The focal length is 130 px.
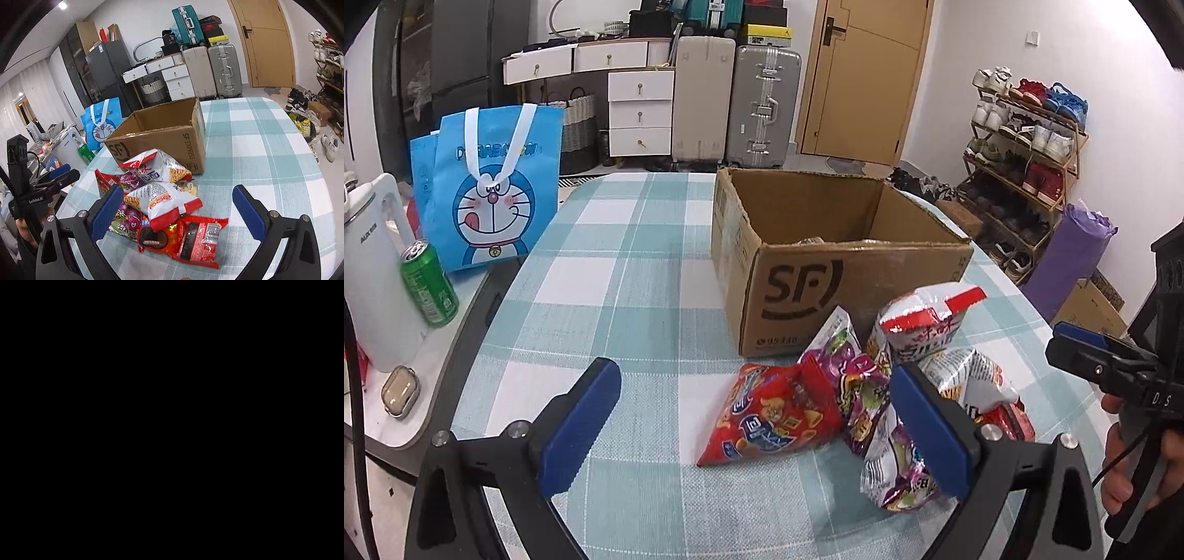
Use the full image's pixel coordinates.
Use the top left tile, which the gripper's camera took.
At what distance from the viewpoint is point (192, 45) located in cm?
130.2

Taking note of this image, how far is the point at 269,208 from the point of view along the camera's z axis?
0.153 m

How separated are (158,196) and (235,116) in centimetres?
34.6

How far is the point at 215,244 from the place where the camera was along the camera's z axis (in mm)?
127

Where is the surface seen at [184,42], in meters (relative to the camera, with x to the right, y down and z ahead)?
(0.085, -1.384, 1.307)

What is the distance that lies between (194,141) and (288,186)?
187 mm

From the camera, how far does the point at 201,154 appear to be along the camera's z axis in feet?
0.729

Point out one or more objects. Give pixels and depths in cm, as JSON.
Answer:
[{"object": "white bag", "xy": [165, 199], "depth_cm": 15.4}, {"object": "red chocolate pack", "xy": [189, 237], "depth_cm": 13.9}]

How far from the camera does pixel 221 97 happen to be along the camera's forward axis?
1.635 metres

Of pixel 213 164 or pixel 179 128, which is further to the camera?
pixel 213 164

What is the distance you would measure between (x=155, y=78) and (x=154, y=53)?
0.486 meters

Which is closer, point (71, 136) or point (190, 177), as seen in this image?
point (190, 177)

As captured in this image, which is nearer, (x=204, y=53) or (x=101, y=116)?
(x=101, y=116)

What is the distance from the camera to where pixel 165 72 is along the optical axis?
1592mm

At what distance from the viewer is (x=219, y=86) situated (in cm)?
155.0

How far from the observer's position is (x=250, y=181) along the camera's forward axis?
0.670ft

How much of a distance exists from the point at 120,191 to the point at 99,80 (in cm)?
252.0

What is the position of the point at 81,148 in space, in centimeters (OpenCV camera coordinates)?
(-50.3, -0.3, 55.2)
